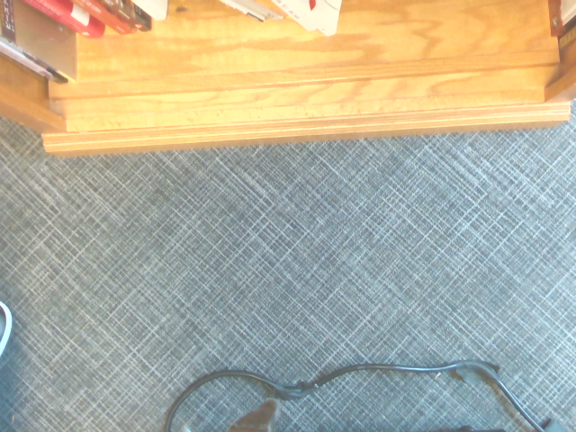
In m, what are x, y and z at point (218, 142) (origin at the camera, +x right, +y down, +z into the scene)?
(-0.117, -0.112, 0.894)

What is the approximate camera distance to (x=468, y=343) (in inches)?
35.26

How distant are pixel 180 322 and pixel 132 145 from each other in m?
0.304

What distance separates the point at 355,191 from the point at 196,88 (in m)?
0.308

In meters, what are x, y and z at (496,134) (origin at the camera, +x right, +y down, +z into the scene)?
(0.342, -0.126, 0.908)

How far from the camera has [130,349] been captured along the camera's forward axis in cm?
91.9

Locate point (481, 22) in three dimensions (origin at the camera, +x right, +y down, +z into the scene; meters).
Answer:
(0.285, -0.279, 0.816)

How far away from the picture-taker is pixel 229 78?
0.837 meters

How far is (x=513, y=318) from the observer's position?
35.30 inches

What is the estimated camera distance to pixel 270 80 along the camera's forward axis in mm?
836

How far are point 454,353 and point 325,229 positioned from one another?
11.42 inches

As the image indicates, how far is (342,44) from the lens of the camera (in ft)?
2.709

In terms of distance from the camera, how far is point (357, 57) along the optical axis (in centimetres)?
82.6

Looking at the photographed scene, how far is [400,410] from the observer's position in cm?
89.3

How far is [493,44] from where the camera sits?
2.672 feet

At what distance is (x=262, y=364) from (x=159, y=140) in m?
0.402

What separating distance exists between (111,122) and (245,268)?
317mm

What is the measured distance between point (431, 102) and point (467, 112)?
0.188ft
